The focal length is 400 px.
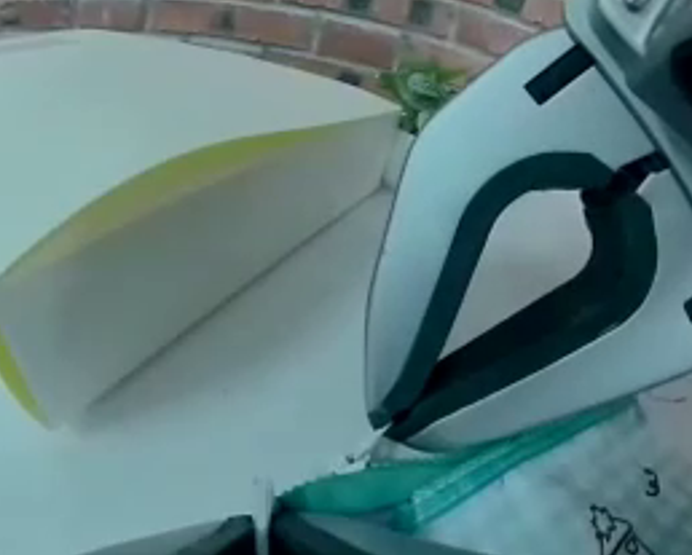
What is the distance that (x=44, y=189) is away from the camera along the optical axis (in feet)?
0.28

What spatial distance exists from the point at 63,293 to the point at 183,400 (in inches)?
2.37

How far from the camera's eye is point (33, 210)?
0.256ft

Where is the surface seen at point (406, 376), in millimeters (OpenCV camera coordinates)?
(18, 28, 115)

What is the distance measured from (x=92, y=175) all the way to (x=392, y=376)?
0.325 ft

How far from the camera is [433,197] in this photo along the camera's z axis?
4.07 inches

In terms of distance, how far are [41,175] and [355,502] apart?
0.13 metres

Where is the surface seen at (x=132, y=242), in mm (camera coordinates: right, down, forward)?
(-57, -10, 100)

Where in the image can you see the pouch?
(655,510)

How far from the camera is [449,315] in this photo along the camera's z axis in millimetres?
111

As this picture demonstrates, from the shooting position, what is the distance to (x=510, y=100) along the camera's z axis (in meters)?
0.09

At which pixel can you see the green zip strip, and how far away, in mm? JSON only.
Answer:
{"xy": [454, 478], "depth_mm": 127}

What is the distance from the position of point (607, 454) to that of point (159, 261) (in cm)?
17.4

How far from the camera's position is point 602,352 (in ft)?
0.33

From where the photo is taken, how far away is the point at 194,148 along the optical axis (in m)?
0.11

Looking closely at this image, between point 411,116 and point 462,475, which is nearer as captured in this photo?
point 462,475

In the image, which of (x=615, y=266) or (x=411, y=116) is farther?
(x=411, y=116)

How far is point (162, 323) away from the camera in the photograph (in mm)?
129

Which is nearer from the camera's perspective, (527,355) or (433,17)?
(527,355)
